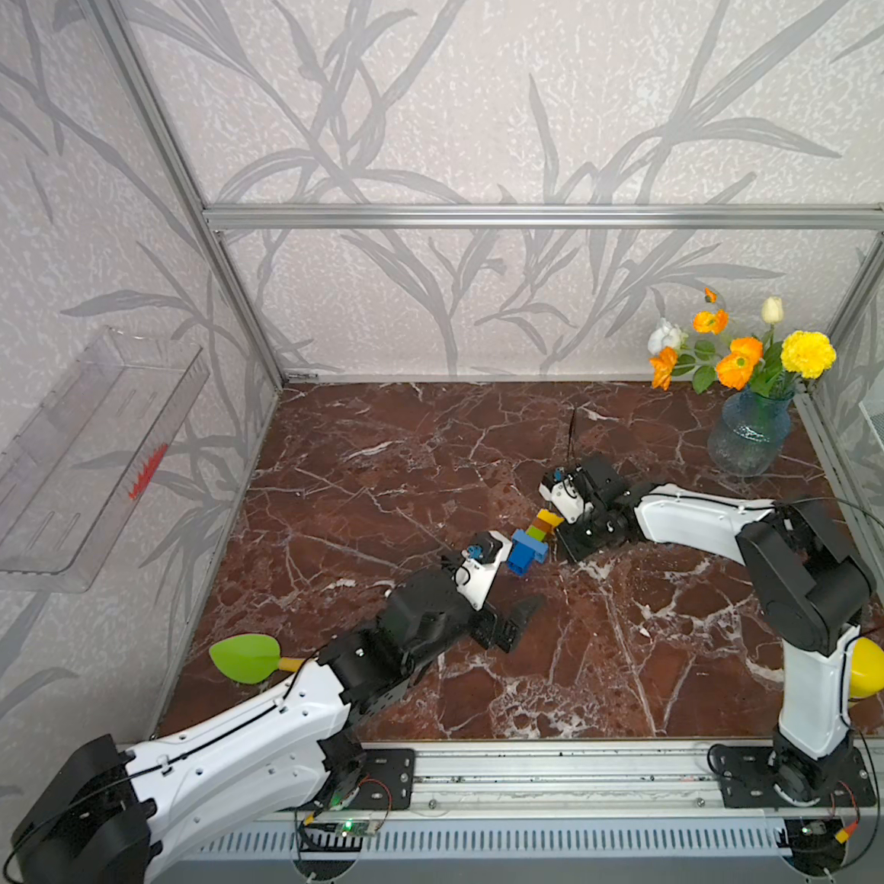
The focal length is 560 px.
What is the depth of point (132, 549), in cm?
82.6
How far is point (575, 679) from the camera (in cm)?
83.8
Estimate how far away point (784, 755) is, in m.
0.668
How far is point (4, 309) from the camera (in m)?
0.620
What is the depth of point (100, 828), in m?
0.408
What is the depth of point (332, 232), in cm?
100.6
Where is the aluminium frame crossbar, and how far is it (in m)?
(829, 216), 0.958 m
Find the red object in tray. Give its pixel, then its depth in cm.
(155, 460), 70.1 cm
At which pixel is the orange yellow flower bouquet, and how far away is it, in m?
(770, 366), 0.887 m
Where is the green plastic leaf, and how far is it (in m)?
(250, 658), 0.847 m
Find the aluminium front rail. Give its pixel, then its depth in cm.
(492, 781), 76.3 cm
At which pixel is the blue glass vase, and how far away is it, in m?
(749, 430), 0.994 m
